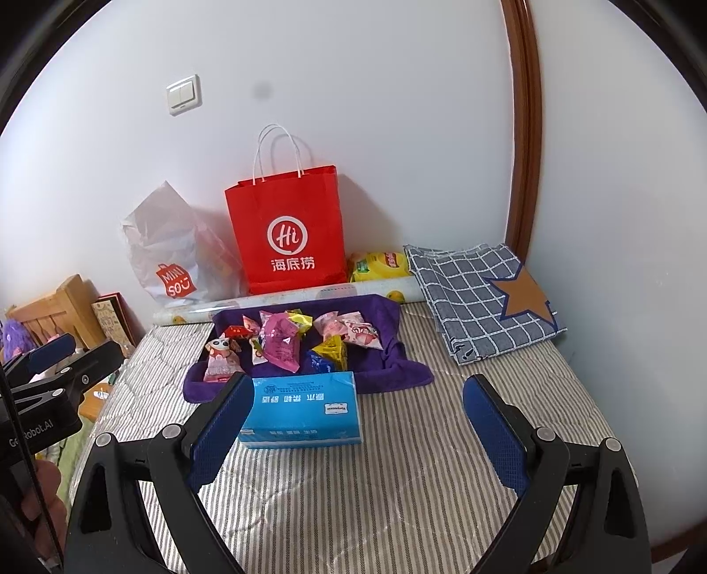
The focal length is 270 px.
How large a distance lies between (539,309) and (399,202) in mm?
395

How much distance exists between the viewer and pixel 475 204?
62.0cm

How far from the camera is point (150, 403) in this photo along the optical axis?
0.356m

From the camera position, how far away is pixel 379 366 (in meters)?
0.414

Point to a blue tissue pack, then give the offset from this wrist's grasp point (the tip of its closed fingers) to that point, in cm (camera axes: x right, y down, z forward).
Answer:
[305, 410], offset (-6.4, 9.2, 16.6)

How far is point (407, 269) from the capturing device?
0.621 meters

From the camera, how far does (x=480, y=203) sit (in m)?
0.618

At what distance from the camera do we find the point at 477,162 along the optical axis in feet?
1.824

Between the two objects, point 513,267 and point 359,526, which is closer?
point 359,526

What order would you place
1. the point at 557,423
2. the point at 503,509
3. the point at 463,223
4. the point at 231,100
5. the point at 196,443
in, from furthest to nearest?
1. the point at 463,223
2. the point at 231,100
3. the point at 557,423
4. the point at 503,509
5. the point at 196,443

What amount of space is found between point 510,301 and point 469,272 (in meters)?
0.115

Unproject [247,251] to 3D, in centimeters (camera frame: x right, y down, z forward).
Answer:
(-24.0, -10.6, 54.1)

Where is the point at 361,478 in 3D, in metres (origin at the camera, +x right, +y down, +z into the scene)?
(0.002, 0.209, 0.271)

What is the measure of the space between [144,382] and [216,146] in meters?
0.528

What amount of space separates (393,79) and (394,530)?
0.754 meters

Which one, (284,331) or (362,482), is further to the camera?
(284,331)

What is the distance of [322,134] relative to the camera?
50.4 cm

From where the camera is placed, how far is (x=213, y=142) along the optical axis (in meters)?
0.476
